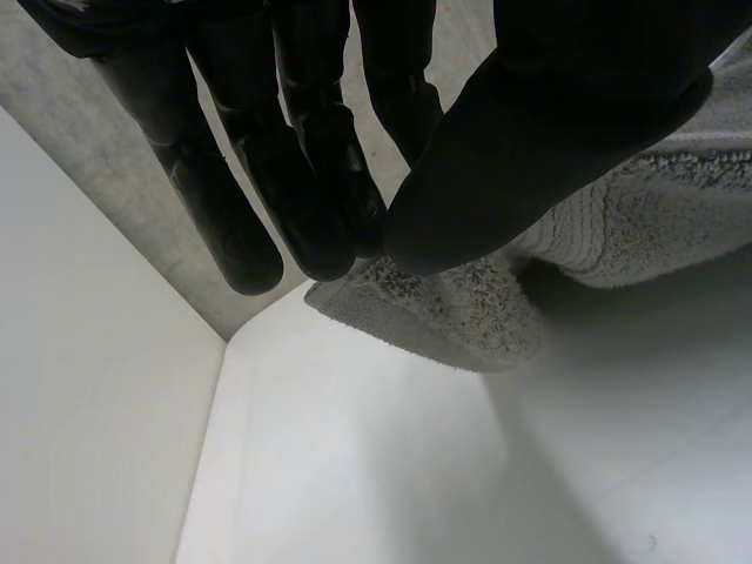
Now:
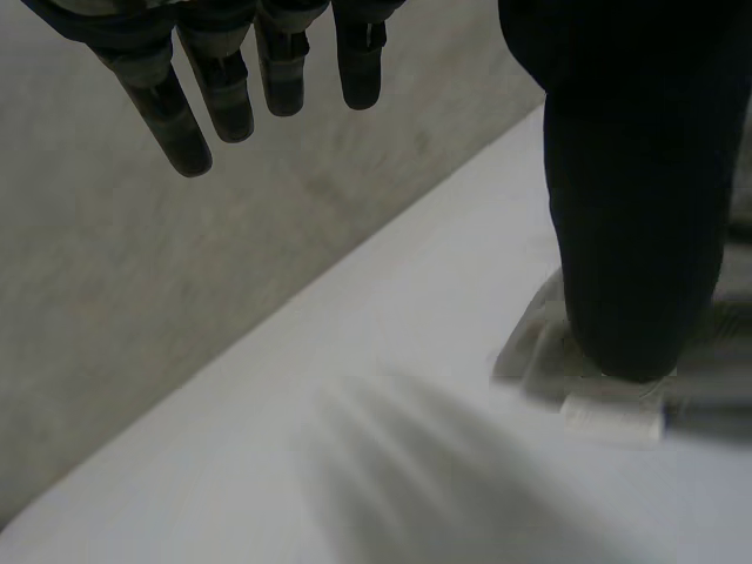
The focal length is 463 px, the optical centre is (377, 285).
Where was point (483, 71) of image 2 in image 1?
out of view
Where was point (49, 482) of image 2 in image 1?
[264, 304]
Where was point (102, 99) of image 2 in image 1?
out of view
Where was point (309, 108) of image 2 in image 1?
out of view
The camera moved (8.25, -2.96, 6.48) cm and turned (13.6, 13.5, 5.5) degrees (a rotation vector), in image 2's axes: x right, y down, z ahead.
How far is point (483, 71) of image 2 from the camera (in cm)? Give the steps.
Same point in image 1: out of view, so can't triangulate
Depth ≈ 76.4 cm
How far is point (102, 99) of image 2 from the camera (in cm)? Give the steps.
Same point in image 1: out of view, so can't triangulate
Depth ≈ 54.7 cm
